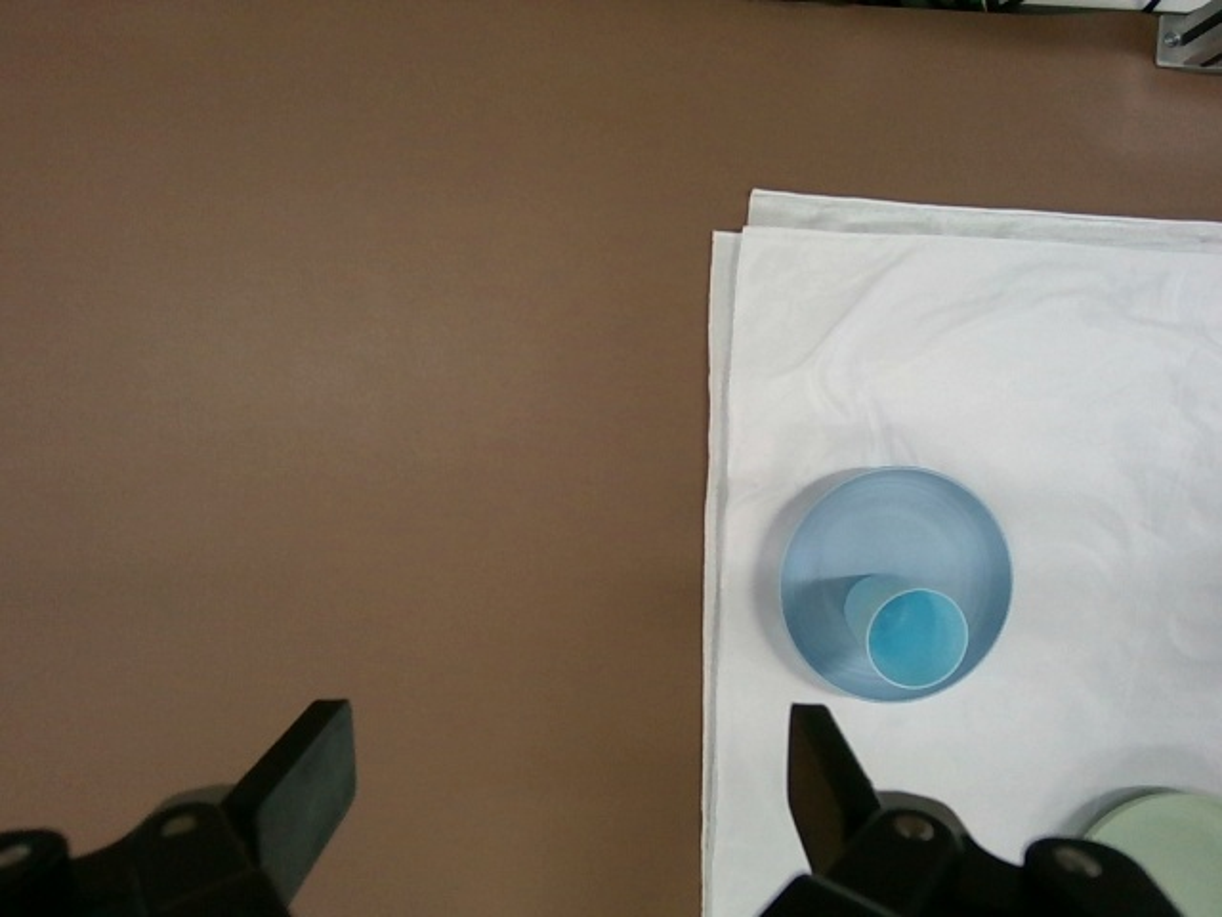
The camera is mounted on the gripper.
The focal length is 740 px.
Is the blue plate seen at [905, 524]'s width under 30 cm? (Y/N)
Y
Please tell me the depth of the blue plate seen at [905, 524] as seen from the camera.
62.5 cm
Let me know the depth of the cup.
59.0 cm
